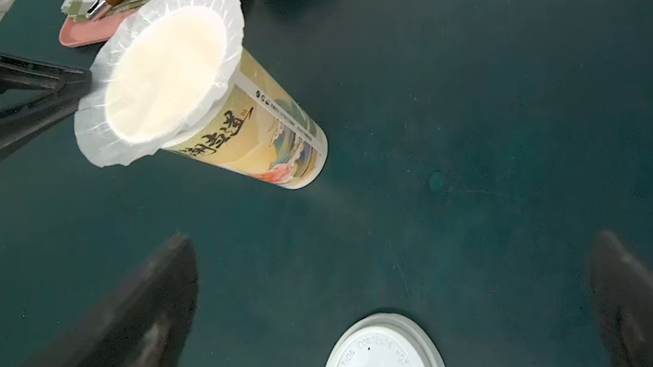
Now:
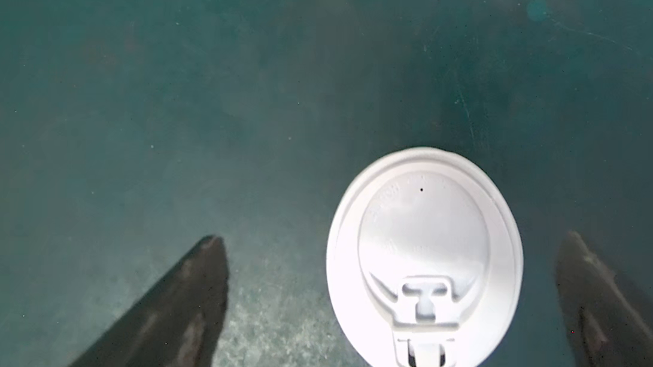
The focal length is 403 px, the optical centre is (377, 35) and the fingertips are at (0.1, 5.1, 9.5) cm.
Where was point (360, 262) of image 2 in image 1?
out of view
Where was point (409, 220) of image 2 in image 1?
out of view
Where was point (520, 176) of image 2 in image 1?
[442, 312]
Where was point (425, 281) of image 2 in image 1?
out of view
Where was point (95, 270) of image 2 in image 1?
out of view
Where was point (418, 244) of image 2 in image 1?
out of view
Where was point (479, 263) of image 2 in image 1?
out of view
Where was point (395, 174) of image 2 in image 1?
[352, 340]
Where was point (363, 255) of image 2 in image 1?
out of view
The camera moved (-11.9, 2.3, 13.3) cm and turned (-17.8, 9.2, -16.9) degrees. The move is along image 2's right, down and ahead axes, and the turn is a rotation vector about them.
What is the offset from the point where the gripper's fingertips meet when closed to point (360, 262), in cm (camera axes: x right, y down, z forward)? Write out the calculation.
Match in image 1: out of view, so can't triangulate
Depth ≈ 18.7 cm
Right of the camera ≈ -0.8 cm
Down from the camera ≈ 9.8 cm
Offset = (right, down, depth) - fingertips = (-0.8, 9.8, 18.7) - (0.1, 5.1, 9.5) = (-0.9, 4.7, 9.2) cm
Between the fingers? no
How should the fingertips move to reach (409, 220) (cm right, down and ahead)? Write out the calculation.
Match in image 1: out of view, so can't triangulate
Depth ≈ 19.2 cm
Right of the camera ≈ 1.5 cm
Down from the camera ≈ 8.3 cm
Offset = (right, down, depth) - fingertips = (1.5, 8.3, 19.2) - (0.1, 5.1, 9.5) = (1.4, 3.2, 9.7) cm
Between the fingers? no
